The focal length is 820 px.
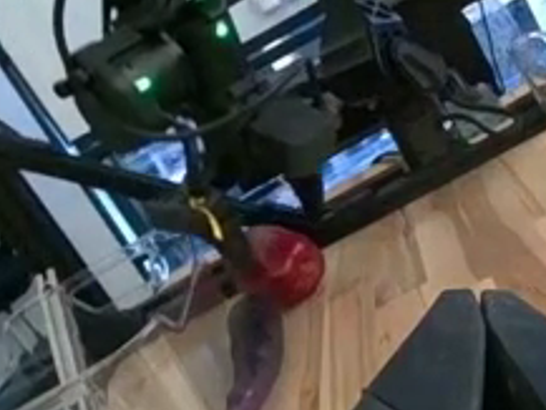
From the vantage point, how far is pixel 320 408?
0.52 metres

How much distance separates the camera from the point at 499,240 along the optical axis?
580mm

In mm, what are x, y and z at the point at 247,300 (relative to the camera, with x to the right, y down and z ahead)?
(-17, 78, 684)

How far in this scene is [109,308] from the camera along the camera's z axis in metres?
0.82

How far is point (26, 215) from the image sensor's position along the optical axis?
0.79 m

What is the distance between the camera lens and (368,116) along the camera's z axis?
2.512 feet

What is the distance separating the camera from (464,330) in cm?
8.9

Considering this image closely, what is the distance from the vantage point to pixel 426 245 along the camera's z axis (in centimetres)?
65.1

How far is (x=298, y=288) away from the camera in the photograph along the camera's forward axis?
2.232 ft

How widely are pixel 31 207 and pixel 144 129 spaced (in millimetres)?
251

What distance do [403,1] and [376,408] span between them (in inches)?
39.41

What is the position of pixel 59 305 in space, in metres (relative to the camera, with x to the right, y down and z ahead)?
(-0.180, 0.087, 0.754)

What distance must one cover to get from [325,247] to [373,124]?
0.416 feet

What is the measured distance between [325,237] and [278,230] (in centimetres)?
8.4

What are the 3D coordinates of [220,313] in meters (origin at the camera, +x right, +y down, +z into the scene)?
(-0.045, 0.100, 0.784)

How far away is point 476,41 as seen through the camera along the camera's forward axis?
1.03 metres
